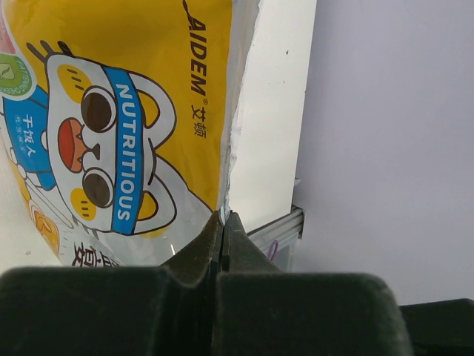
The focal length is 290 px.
Input: Tell me the gap between the fingertips and the cartoon animal near [84, 141].
a) 26.9 inches
b) 4.3 inches
c) 14.6 inches
d) 7.9 inches
Output: b)
